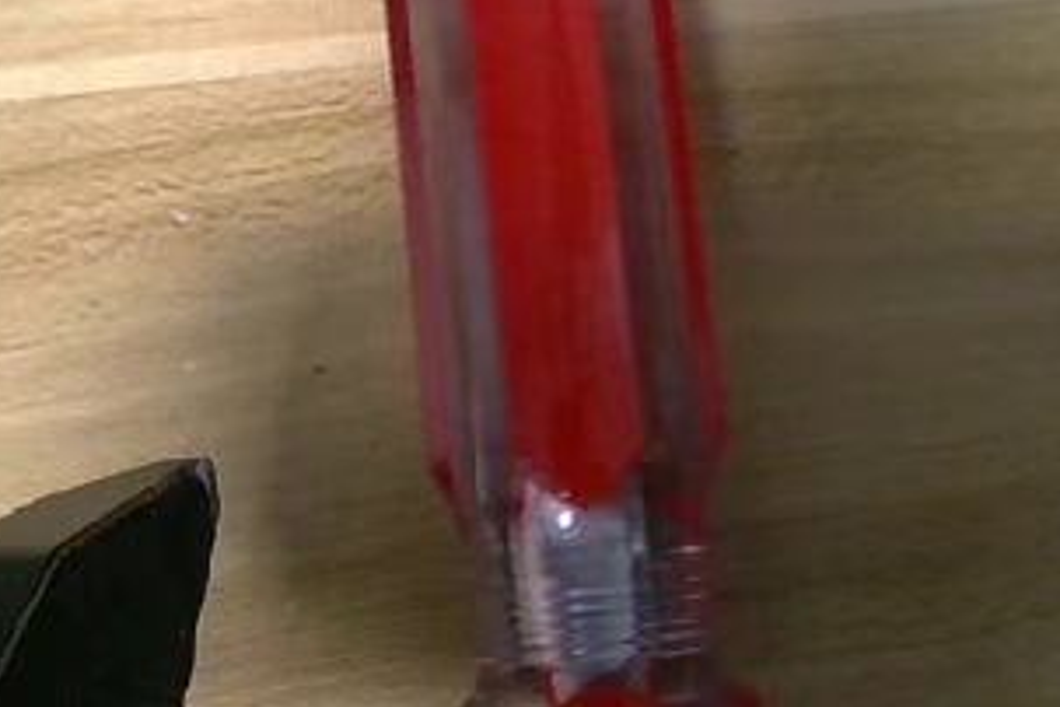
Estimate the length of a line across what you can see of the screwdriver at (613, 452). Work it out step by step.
Actual span ~ 2.3 cm
Edge pixels: (430, 471), (723, 442)
Span in the image = sqrt((723 - 430)**2 + (471 - 442)**2) = 294 px
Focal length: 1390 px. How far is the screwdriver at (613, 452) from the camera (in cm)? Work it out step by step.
Distance from the camera = focal length * actual span / span in the image = 1390 * 2.3 / 294 = 10.9 cm
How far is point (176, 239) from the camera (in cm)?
12.8
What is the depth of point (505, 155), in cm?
10.7
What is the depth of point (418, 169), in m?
0.111
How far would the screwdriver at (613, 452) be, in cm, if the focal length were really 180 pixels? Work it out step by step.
Distance from the camera = focal length * actual span / span in the image = 180 * 2.3 / 294 = 1.4 cm
